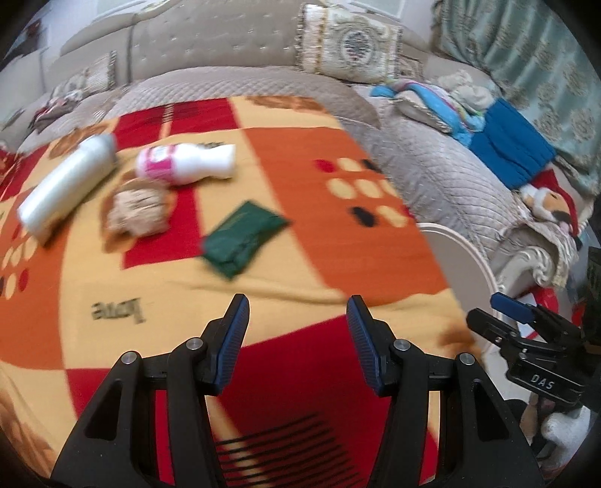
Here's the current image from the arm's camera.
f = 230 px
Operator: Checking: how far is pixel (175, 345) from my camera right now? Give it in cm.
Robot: About 14.5 cm.
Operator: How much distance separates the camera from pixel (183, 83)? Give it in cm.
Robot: About 78.2 cm.
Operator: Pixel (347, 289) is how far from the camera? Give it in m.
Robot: About 0.195 m.
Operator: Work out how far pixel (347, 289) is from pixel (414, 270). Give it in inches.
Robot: About 3.3 in.
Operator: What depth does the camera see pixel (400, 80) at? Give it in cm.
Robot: About 89.9 cm.
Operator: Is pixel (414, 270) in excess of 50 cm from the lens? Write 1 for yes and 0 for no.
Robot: 0
